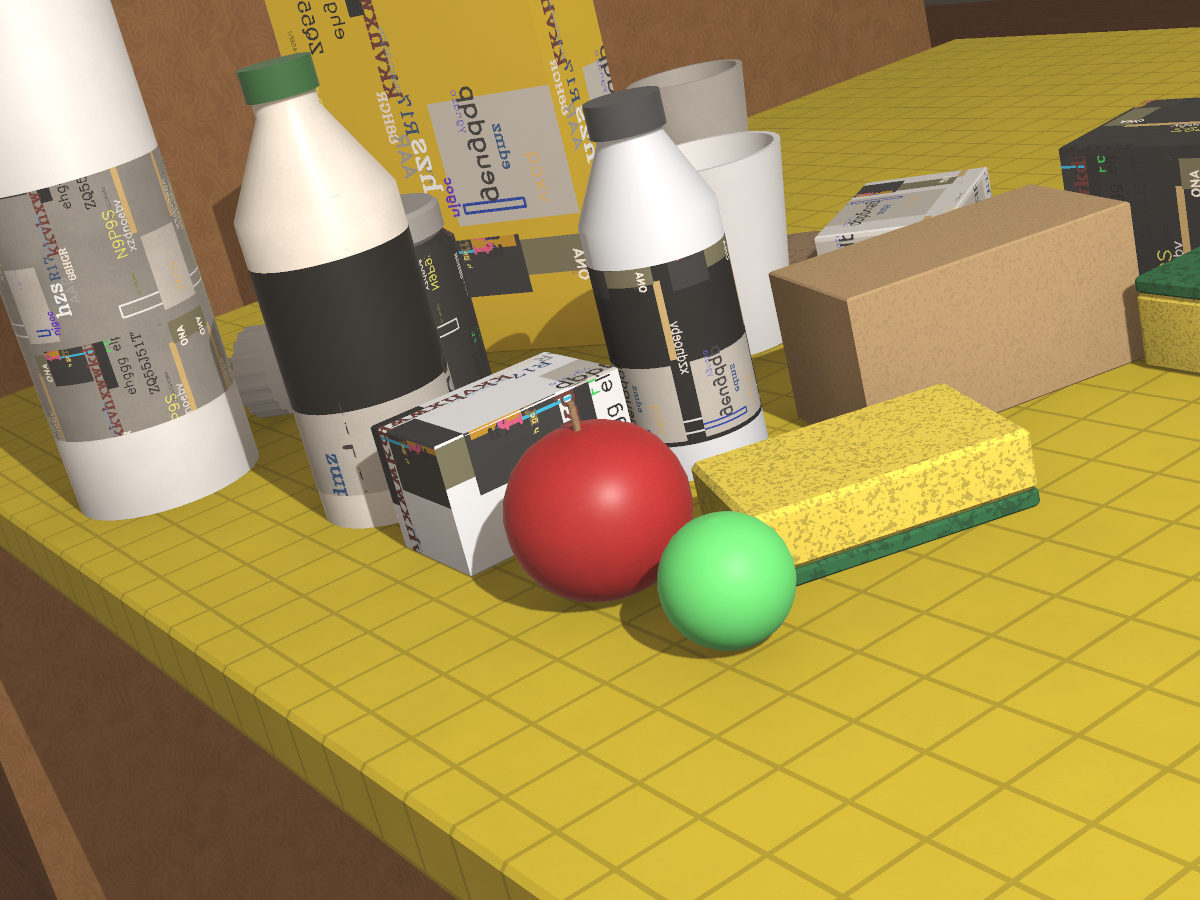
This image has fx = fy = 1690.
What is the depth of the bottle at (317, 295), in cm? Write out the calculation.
Real span ≈ 6.5 cm
Edge pixels: (262, 313), (419, 264)
Span in the image = √((419 − 262)² + (313 − 264)²) = 164 px
Distance from the camera = focal length × real span ÷ span in the image = 1690 × 6.5 ÷ 164 = 67.0 cm
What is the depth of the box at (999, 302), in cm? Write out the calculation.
Real span ≈ 14.1 cm
Edge pixels: (789, 373), (1136, 257)
Span in the image = √((1136 − 789)² + (373 − 257)²) = 366 px
Distance from the camera = focal length × real span ÷ span in the image = 1690 × 14.1 ÷ 366 = 65.1 cm
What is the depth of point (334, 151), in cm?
66.1
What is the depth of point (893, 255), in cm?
65.7
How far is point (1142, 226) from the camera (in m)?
0.73
